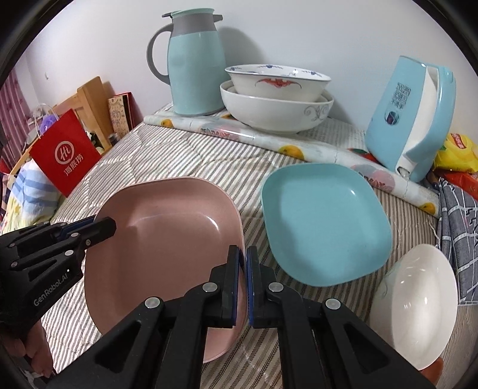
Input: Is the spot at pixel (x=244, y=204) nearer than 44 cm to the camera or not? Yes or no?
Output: yes
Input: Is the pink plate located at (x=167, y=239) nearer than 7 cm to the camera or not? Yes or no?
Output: no
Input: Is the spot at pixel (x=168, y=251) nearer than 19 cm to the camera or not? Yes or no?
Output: yes
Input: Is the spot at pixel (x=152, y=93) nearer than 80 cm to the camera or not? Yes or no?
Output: yes
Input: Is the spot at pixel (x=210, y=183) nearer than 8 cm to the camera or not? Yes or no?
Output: no
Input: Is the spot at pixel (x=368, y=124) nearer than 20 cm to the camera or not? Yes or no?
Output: no
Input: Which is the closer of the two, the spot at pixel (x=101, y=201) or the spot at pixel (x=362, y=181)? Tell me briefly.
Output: Going with the spot at pixel (x=362, y=181).
